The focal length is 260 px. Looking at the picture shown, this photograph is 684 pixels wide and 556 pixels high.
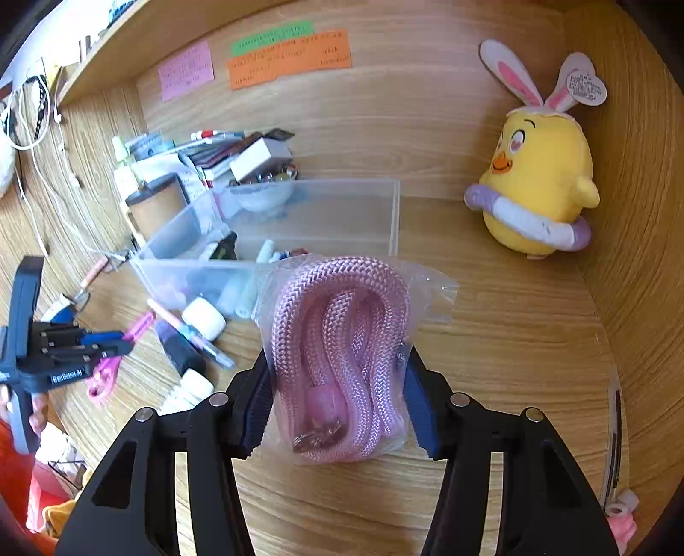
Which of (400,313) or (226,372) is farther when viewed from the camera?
(226,372)

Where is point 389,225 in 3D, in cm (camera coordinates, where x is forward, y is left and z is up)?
(30.6, -6.3, 7.0)

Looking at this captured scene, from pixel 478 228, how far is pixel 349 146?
224 millimetres

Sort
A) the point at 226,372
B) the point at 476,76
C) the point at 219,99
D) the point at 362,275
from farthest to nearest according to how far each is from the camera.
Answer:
the point at 219,99 → the point at 476,76 → the point at 226,372 → the point at 362,275

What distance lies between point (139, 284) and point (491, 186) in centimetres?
47.9

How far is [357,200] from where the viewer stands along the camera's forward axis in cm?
29.2

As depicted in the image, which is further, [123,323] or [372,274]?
[123,323]

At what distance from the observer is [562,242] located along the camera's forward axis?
172 millimetres

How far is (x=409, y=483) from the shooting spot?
0.407 feet

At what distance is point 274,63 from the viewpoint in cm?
29.0

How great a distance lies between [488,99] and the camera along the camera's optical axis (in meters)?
0.248

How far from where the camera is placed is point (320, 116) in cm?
34.2

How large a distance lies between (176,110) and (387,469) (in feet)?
2.058

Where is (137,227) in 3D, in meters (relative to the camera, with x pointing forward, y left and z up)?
(0.356, 0.346, 0.098)

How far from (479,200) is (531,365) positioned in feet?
0.555

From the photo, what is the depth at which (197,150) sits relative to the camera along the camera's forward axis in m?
0.299

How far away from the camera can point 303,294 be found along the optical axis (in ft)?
0.316

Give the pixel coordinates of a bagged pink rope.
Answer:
(342, 355)

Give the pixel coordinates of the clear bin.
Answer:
(316, 222)
